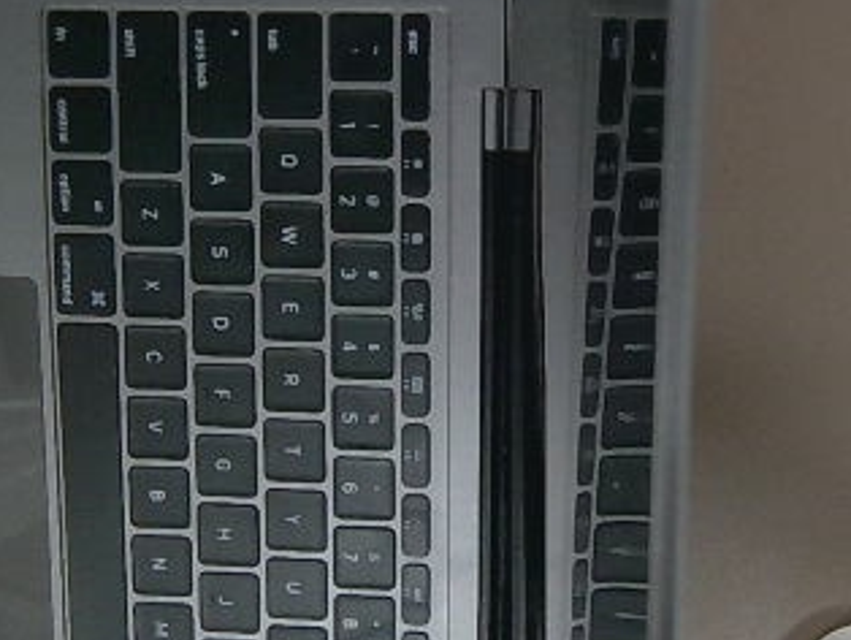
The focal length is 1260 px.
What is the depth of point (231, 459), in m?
0.359
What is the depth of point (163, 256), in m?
0.347
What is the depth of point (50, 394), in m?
0.346
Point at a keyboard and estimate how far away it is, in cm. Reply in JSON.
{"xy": [245, 199], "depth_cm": 34.9}
